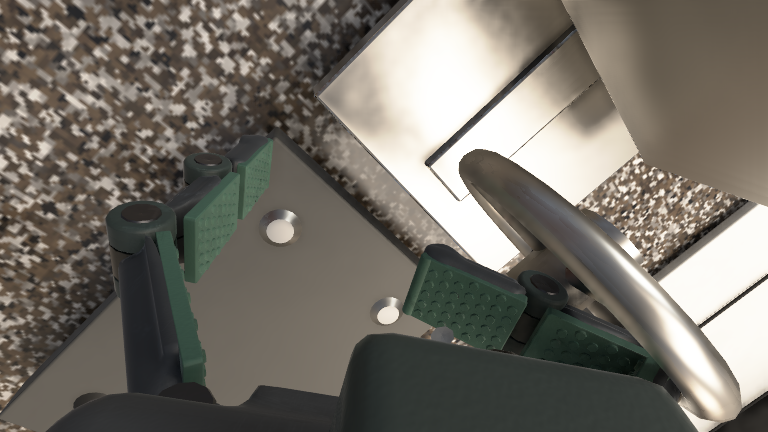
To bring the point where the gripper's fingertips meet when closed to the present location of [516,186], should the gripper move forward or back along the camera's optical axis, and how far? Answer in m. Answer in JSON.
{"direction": "back", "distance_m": 0.073}

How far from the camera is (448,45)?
206 millimetres

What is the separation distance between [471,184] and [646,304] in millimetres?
72

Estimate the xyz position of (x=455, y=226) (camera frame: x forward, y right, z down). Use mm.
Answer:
(255, 48, 7)

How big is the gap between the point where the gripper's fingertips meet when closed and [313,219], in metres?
0.075

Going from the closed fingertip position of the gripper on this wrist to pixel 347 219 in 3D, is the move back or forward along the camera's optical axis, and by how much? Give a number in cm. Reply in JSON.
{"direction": "forward", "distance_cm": 6.4}

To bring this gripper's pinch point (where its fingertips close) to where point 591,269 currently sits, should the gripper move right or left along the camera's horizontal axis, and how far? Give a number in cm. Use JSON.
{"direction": "right", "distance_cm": 4.4}

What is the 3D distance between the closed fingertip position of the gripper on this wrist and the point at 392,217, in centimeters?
12.7

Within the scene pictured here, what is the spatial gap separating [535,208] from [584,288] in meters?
0.032

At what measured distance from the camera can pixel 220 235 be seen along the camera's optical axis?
0.422 ft

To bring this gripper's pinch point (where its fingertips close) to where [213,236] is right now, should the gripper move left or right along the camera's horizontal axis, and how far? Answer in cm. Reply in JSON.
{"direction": "left", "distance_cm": 5.7}

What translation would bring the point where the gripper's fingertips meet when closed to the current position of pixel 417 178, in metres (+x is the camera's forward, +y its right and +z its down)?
(0.063, 0.019, -0.016)

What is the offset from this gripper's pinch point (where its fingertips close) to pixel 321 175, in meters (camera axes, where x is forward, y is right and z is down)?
(0.056, -0.040, -0.017)

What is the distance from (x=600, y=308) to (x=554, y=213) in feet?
0.201

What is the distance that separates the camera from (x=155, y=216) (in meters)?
0.100

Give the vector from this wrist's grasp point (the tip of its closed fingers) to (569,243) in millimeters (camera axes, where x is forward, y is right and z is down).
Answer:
(-85, 41, 14)

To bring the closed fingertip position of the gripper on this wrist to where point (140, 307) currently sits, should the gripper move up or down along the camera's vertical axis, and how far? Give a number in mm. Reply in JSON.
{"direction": "down", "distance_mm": 27}

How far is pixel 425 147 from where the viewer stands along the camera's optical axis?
0.227 m

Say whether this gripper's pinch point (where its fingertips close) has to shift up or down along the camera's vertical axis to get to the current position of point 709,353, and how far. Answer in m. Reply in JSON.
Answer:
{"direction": "down", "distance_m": 0.037}

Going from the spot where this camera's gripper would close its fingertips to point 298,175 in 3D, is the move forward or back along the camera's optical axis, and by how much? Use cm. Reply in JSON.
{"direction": "forward", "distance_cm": 4.6}
